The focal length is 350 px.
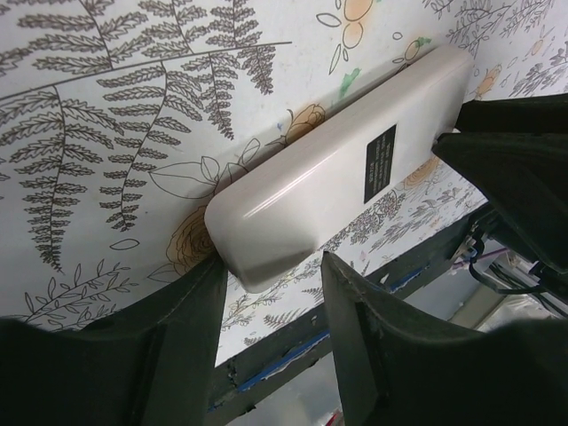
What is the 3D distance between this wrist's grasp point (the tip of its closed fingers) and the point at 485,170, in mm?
103

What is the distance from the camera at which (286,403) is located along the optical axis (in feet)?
1.248

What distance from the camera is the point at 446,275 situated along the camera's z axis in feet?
1.603

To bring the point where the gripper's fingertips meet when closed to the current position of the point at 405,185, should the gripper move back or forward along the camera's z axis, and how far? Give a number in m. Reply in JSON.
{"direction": "forward", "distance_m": 0.071}

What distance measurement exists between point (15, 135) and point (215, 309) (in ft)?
0.253

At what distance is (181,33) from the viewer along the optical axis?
3.36 inches

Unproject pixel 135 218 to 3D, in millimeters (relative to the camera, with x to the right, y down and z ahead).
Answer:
(-45, 1, 111)

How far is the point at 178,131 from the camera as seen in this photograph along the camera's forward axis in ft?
0.333

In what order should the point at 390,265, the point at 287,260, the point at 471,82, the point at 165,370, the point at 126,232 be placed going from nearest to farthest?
the point at 165,370
the point at 126,232
the point at 287,260
the point at 471,82
the point at 390,265

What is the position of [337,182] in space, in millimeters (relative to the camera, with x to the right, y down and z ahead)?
(23, -13, 134)

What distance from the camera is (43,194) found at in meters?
0.089

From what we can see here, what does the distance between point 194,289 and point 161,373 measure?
3.3 cm

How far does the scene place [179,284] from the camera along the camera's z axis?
0.334 ft

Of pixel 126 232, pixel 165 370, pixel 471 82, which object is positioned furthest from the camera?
pixel 471 82

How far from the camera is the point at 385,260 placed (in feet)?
0.946

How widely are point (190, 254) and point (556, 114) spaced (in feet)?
0.540

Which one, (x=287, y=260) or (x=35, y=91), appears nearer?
(x=35, y=91)

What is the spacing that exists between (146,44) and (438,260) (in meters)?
0.404

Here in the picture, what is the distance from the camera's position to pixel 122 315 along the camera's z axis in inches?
3.07

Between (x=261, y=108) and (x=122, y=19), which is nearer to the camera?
(x=122, y=19)

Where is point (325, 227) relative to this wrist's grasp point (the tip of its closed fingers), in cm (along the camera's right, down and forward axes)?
(2.2, -1.3, 0.1)

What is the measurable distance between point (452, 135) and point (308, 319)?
17.0 centimetres

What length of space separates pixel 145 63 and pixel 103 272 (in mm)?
70

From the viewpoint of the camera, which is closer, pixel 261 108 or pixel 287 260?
pixel 261 108

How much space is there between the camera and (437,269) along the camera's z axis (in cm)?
43.0

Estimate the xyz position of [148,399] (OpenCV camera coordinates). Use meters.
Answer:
(-0.024, 0.034, 0.064)

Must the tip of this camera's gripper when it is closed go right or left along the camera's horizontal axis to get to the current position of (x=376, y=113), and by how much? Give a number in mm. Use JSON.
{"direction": "right", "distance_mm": 38}
